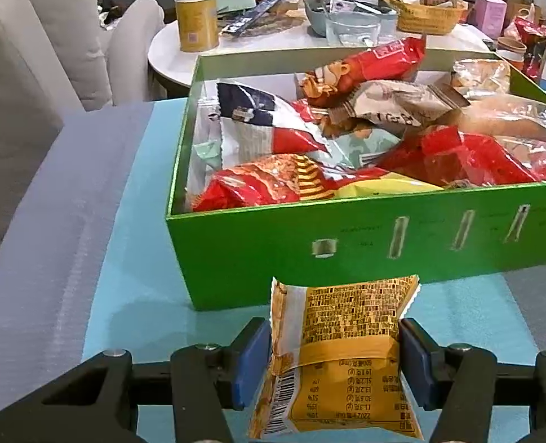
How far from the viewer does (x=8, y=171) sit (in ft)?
1.609

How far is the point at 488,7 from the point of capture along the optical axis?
1964 mm

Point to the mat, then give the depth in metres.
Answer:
(127, 292), 0.242 metres

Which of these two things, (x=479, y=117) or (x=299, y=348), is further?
(x=479, y=117)

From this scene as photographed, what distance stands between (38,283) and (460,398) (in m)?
0.264

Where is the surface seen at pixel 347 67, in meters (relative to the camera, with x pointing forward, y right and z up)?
(0.287, 0.052, 0.111)

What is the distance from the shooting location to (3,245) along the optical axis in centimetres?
27.7

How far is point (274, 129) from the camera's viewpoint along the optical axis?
0.756ft

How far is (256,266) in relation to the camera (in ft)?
0.681

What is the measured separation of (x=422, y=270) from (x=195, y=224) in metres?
0.125

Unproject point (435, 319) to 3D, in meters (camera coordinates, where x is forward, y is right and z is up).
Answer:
(0.213, 0.087, -0.054)

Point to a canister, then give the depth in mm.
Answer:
[196, 20], 758 mm

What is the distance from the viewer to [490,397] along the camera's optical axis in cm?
7.0

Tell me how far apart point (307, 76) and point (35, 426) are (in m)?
0.280

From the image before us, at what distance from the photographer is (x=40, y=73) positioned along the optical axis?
1.254 feet

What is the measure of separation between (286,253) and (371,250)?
0.043 metres

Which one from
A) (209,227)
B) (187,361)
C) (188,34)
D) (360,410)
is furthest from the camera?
(188,34)

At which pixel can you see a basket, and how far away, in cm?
[423, 10], 80.7 cm

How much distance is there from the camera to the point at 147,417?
0.183 m

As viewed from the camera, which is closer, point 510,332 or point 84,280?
point 510,332
